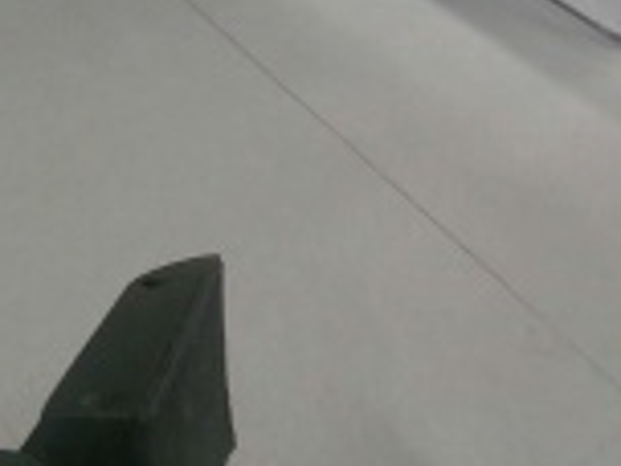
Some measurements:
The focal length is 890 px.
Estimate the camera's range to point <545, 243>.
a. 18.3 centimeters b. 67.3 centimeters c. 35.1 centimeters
a
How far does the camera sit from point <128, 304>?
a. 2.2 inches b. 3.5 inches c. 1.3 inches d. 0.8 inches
b
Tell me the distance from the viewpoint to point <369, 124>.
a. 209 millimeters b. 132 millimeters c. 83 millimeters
a
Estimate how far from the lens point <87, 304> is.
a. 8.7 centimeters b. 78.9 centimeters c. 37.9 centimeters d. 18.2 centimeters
d
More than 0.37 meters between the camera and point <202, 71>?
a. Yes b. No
b
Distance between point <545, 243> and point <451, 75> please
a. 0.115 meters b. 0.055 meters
b
